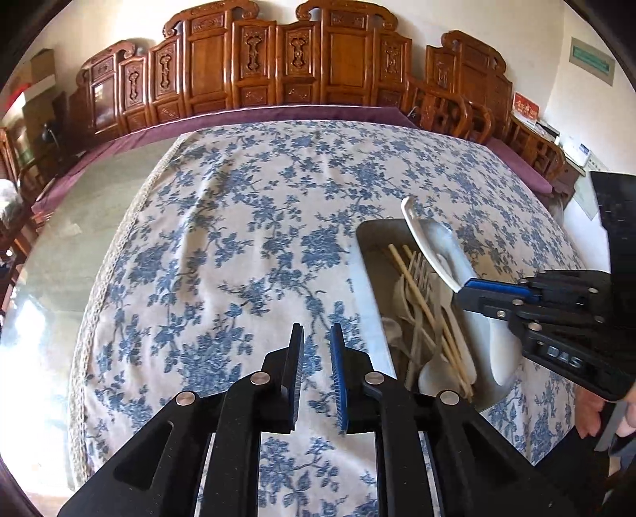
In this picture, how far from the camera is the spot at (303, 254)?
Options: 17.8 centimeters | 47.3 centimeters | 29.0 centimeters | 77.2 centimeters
29.0 centimeters
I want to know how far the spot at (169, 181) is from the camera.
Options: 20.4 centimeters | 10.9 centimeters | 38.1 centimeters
38.1 centimeters
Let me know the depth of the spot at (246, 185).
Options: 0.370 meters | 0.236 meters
0.370 meters
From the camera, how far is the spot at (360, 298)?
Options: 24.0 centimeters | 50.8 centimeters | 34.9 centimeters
24.0 centimeters
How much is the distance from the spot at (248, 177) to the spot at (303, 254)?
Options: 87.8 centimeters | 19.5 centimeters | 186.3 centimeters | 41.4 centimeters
19.5 centimeters
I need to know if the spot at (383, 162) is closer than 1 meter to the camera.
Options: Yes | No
Yes
